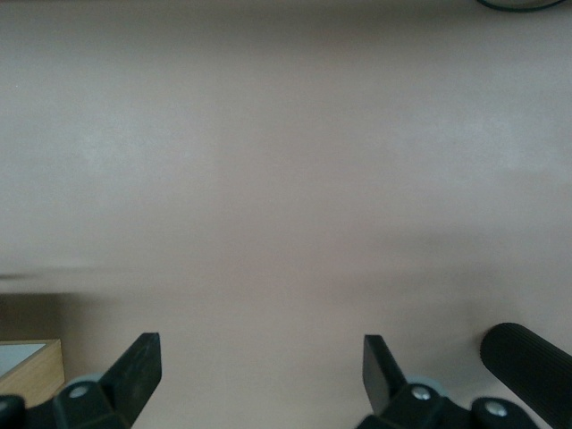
I need to know: is pixel (x=508, y=407) nearer the camera than pixel (x=378, y=88) is? (Y/N)
Y
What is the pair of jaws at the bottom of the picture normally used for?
They are used to grasp and hold objects.
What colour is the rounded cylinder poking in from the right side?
Black
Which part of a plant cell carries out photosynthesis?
The chloroplast
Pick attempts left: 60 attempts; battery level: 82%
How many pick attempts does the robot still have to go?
There are 60 pick attempts left.
depth from camera for pixel (x=553, y=118)
Roughly 54.7 cm.
Say whether the black ribbed cylinder seen at (x=532, y=366) is located less than 30 cm from the camera that shot this. (Y/N)
N
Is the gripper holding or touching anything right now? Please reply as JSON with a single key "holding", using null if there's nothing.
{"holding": null}
